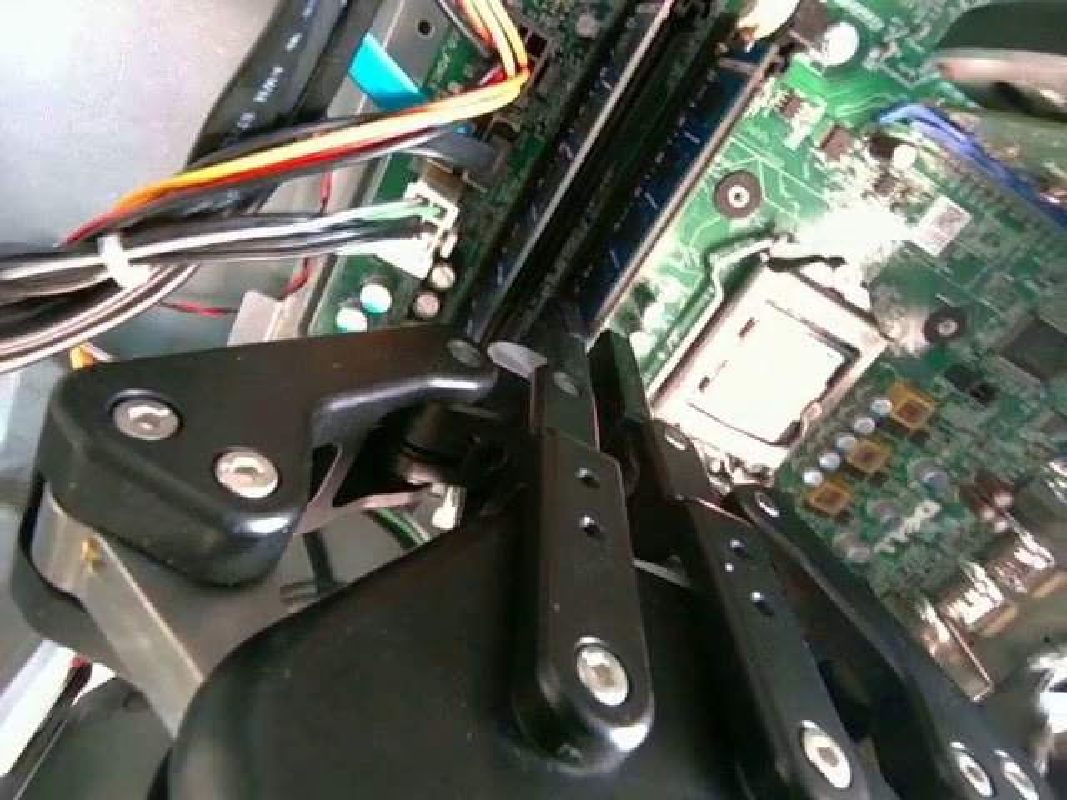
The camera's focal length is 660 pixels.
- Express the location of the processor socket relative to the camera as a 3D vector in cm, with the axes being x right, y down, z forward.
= (6.9, -1.0, 18.3)
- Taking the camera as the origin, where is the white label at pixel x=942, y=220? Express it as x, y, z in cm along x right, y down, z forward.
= (10.6, -4.5, 16.9)
